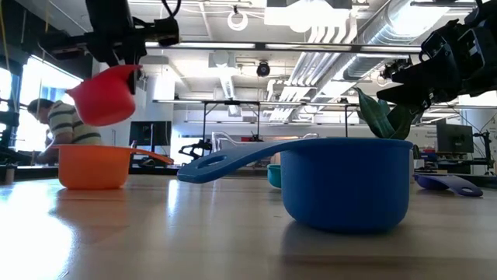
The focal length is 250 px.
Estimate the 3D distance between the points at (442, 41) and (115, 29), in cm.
49.5
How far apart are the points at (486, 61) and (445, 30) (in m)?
0.11
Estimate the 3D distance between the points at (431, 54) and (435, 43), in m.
0.02
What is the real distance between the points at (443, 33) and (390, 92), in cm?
10.8
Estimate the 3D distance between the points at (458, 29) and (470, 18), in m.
0.03
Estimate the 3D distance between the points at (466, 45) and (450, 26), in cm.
5.1
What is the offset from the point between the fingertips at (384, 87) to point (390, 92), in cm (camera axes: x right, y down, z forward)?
2.5, 0.4, 2.7
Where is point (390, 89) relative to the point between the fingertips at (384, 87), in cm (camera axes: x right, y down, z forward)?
2.6, -0.2, 2.9
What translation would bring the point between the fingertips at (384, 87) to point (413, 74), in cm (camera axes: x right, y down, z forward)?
2.0, -1.0, -4.2
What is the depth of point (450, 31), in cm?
37.7
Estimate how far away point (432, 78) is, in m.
0.35
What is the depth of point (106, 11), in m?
0.35
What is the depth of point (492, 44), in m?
0.30
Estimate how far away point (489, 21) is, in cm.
38.0
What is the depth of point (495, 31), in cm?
37.6
